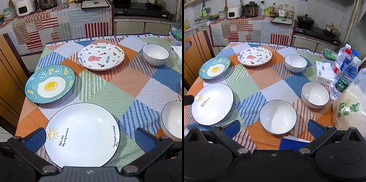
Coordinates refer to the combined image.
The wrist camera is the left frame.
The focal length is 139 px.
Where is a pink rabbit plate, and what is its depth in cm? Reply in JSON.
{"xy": [100, 56], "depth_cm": 59.4}
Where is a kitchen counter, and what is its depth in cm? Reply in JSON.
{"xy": [69, 10], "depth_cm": 118.8}
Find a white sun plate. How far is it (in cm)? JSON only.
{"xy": [81, 135], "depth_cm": 37.4}
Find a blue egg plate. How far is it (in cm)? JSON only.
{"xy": [50, 83], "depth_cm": 51.7}
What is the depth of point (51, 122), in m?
0.382
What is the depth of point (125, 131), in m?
0.368
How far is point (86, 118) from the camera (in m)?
0.401
